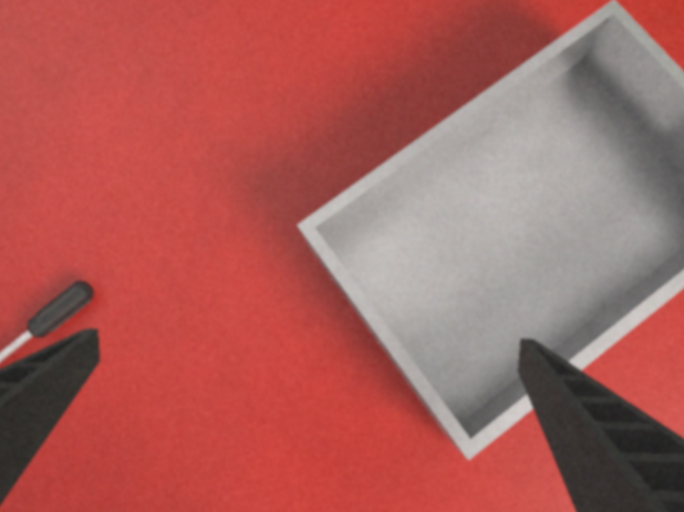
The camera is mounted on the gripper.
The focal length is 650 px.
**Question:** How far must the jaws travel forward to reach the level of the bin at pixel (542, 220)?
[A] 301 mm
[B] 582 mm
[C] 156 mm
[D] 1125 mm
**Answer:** A

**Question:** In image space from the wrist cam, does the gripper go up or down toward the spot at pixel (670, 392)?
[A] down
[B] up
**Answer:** A

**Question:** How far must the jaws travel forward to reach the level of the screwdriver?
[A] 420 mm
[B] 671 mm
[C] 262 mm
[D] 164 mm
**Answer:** C

